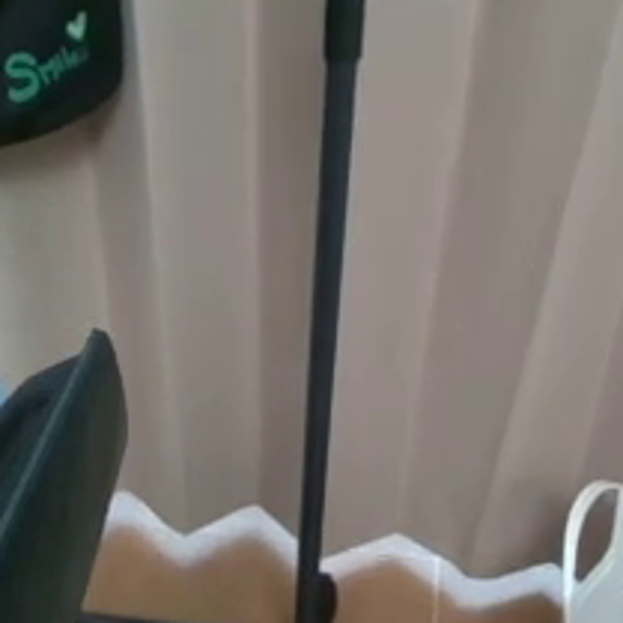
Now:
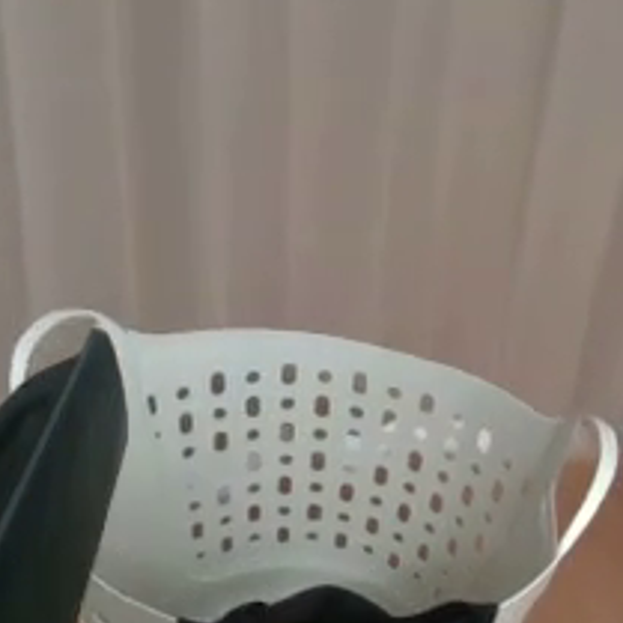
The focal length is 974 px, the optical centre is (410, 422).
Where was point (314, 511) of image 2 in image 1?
out of view
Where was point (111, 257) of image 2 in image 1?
[582, 406]
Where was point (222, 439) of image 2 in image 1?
out of view
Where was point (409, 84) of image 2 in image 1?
out of view
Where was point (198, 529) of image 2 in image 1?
out of view
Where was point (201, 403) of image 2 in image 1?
out of view
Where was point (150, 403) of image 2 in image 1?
out of view
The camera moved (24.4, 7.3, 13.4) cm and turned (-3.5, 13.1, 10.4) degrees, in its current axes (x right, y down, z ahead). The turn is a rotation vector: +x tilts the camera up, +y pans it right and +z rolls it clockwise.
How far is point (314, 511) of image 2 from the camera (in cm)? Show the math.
In image 1: out of view, so can't triangulate
Estimated depth: about 101.6 cm
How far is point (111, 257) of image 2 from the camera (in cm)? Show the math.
In image 1: (582, 406)
Lens distortion: small
With the camera's turn undone = (582, 406) rotated by (3.5, -13.1, -10.4) degrees = (348, 337)
Parallax in x = 348 - 111 = 237 px
Pixels from centre = 348 - 410 = -62 px
Depth = (focal length * move right - pixels from centre * move ahead) / parallax = (974 * 24.4 - (-62) * 13.4) / 237 = (23765.6 - (-830.8)) / 237 = 24596.4 / 237 = 103.8 cm
